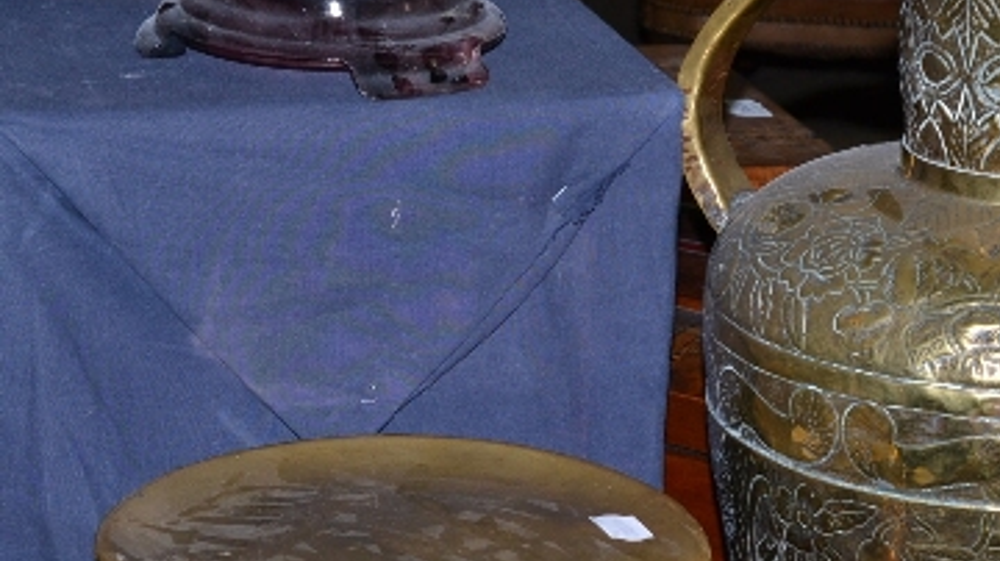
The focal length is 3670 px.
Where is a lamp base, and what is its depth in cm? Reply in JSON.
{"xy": [334, 12], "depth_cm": 181.3}
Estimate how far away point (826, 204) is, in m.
1.689
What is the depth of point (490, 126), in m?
1.788
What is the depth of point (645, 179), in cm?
183.2
